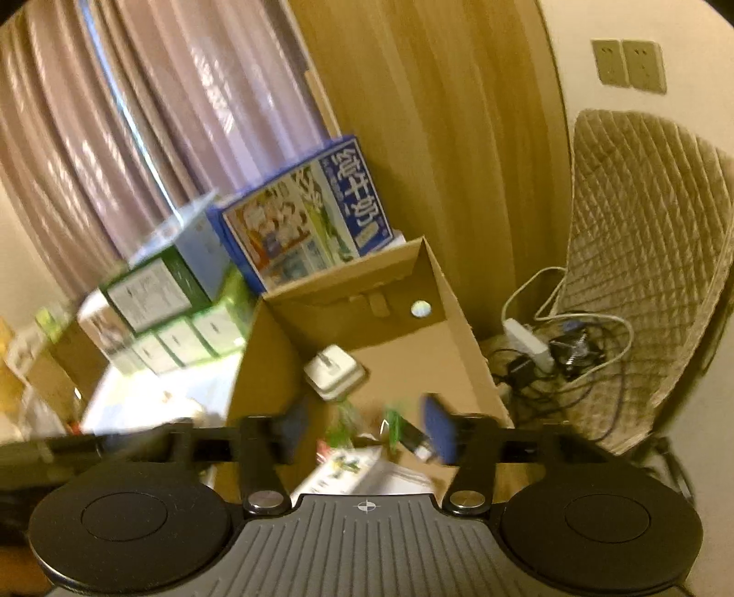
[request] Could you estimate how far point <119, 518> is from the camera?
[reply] About 4.1 centimeters
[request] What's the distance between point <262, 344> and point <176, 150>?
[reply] About 132.7 centimeters
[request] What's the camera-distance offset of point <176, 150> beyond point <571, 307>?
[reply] About 47.8 centimeters
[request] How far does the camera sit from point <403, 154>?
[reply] About 62.2 centimeters
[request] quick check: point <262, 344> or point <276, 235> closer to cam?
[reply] Point <262, 344>
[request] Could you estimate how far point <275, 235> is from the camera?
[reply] About 51.5 centimeters
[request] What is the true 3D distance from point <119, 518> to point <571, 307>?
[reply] About 87.5 centimeters
